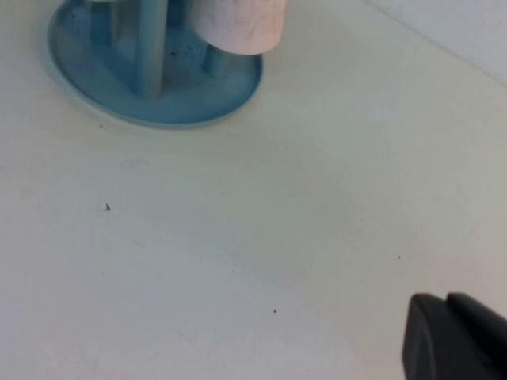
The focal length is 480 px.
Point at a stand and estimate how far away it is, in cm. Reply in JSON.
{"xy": [230, 90], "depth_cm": 43.8}
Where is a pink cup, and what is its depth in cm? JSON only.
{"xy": [242, 24], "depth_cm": 36.1}
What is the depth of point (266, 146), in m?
0.419
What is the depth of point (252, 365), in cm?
31.6
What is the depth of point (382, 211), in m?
0.414
